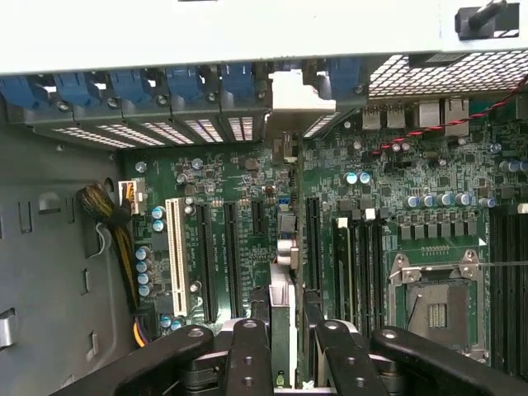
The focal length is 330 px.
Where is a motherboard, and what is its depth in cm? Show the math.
Position in the image: (398, 226)
Opposite edges: (134, 240), (520, 240)
Size in pixels = 520 - 134 = 386 px
Real size: about 29.9 cm
Depth = focal length * real size / size in pixels = 330 * 29.9 / 386 = 25.6 cm
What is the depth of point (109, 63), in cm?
9.2
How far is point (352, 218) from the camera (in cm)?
22.9
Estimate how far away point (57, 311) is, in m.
0.161
